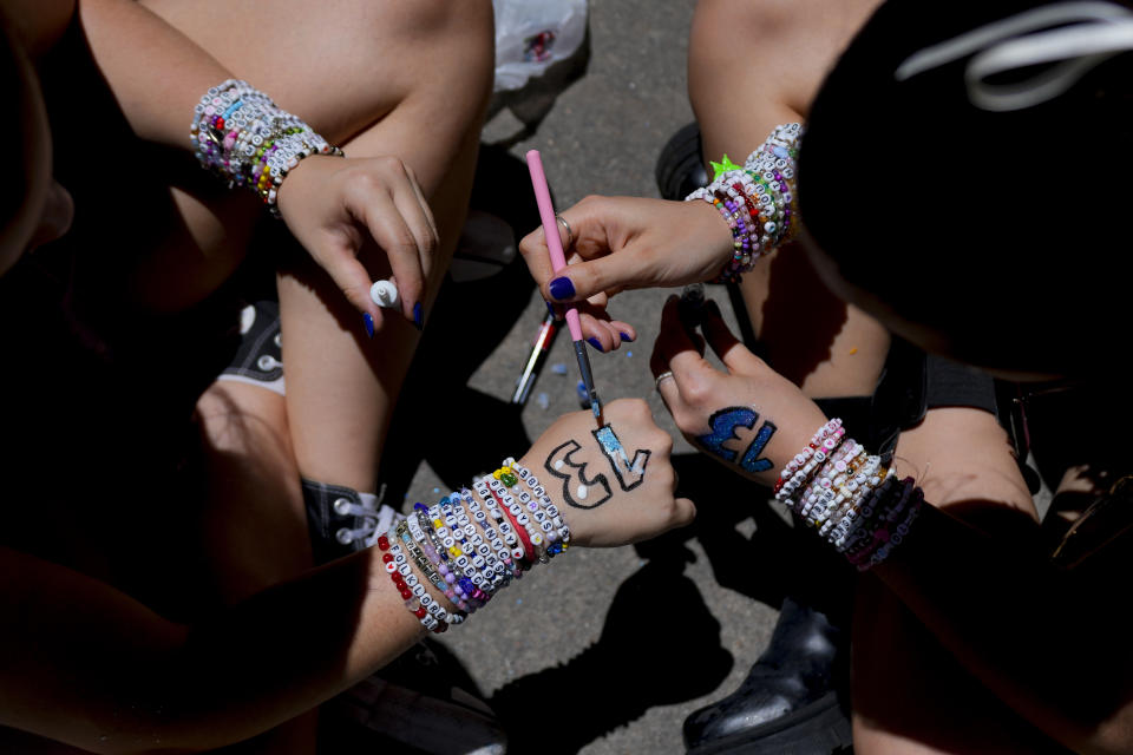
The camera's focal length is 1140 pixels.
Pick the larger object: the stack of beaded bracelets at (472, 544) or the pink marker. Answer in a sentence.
I think the pink marker.
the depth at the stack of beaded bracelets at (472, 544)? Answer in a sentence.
It's about 66.5 cm away.
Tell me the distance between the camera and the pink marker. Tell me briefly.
Roughly 67.3 cm from the viewpoint.
